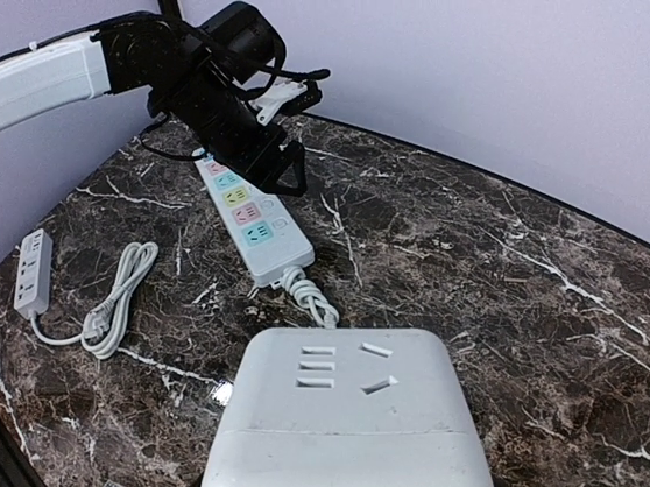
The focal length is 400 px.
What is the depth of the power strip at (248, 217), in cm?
52.5
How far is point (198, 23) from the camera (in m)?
0.677
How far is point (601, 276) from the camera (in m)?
0.467
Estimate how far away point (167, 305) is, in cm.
46.8
